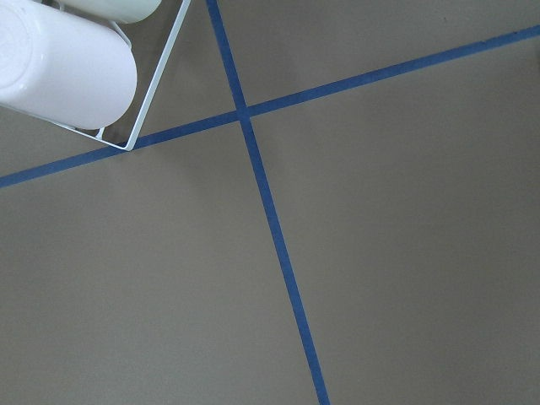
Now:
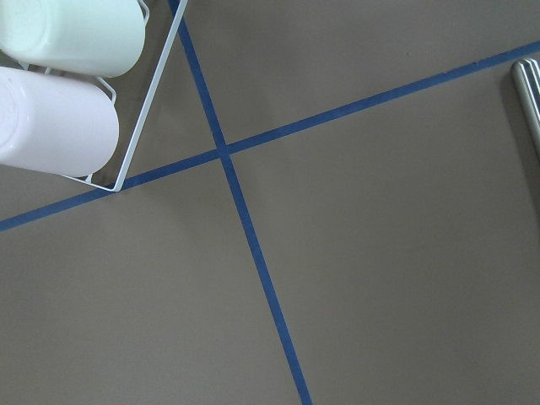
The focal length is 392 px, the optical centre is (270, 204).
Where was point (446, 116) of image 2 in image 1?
[482, 88]
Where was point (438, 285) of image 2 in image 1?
[460, 266]
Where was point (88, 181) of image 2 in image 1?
[99, 138]
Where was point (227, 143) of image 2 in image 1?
[248, 104]
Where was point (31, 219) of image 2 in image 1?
[38, 175]
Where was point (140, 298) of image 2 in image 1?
[149, 263]
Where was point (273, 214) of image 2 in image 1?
[292, 183]
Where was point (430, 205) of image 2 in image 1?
[458, 182]
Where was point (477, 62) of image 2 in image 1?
[519, 32]
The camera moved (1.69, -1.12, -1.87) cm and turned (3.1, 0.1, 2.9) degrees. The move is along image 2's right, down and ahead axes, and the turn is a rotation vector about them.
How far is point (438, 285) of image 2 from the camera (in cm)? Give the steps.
In image 1: (460, 266)
Lens distortion: small
Corrected for the turn = (460, 266) rotated by (-3.1, -0.1, -2.9) degrees = (464, 278)
Shift in x = 464 - 438 = 26 px
Pixels from centre = 464 - 270 = 194 px
Depth = (focal length * move right - pixels from centre * move ahead) / shift = (392 * 1.69 - 194 * (-1.87)) / 26 = (662.48 - (-362.78)) / 26 = 1025.26 / 26 = 39.4 cm
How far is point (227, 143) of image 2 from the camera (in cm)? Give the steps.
In image 1: (248, 104)
Lens distortion: small
Corrected for the turn = (248, 104) rotated by (-3.1, -0.1, -2.9) degrees = (243, 128)
Shift in x = 243 - 227 = 16 px
Pixels from centre = 243 - 270 = -27 px
Depth = (focal length * move right - pixels from centre * move ahead) / shift = (392 * 1.69 - (-27) * (-1.87)) / 16 = (662.48 - 50.49) / 16 = 611.99 / 16 = 38.2 cm
